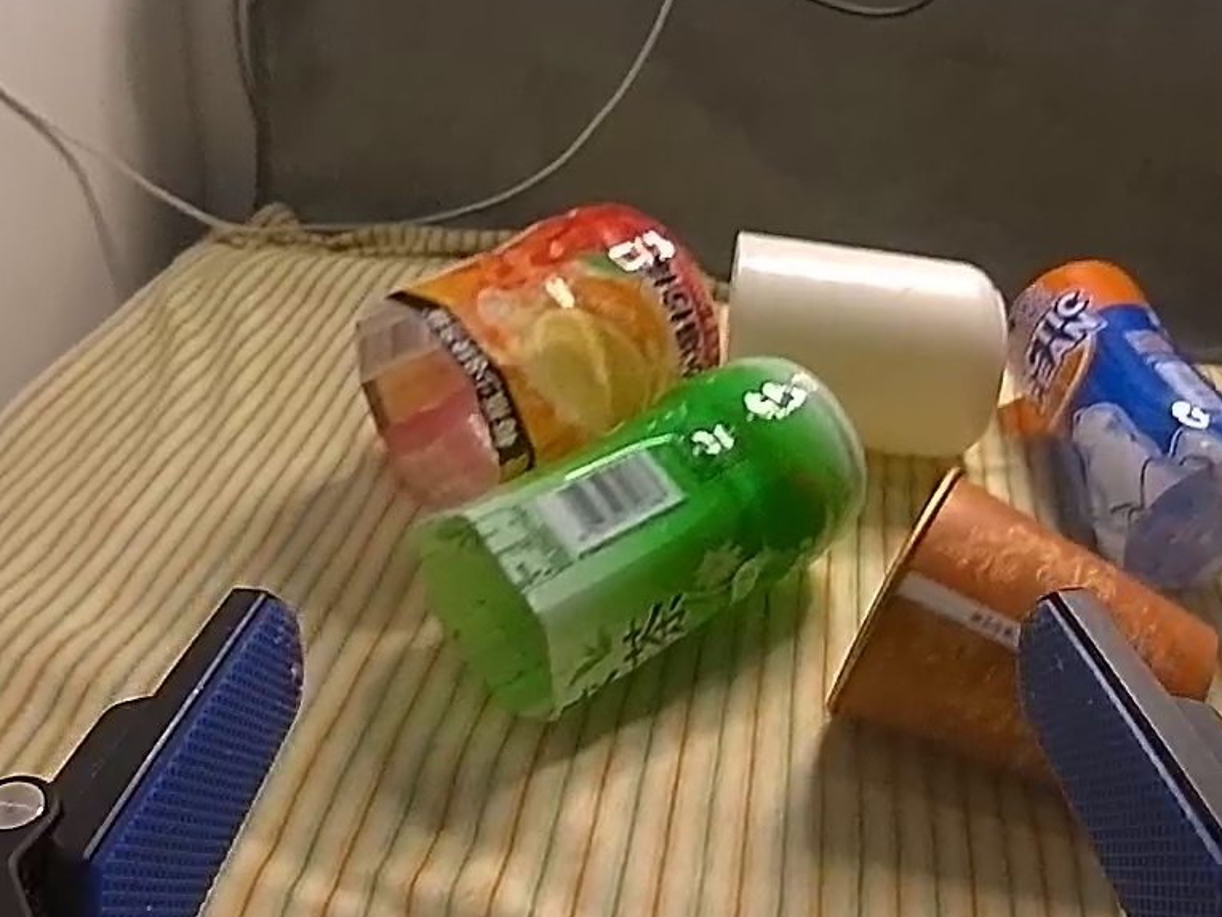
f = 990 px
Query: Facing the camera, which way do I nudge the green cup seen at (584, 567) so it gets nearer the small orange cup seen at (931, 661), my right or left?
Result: left
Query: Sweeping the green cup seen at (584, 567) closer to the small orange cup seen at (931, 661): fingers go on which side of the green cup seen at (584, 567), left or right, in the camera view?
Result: left
